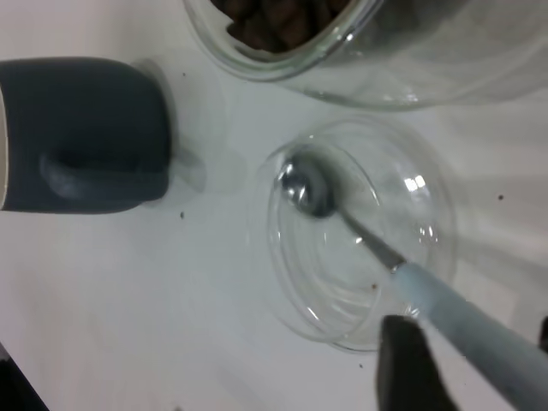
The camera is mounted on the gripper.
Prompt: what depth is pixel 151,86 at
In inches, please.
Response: 12in.

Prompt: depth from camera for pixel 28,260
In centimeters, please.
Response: 61cm.

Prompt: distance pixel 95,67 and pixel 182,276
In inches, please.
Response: 5in.

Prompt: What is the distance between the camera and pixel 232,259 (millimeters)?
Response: 273mm.

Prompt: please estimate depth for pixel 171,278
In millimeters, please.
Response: 330mm.

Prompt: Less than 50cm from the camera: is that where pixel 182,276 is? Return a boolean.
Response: True

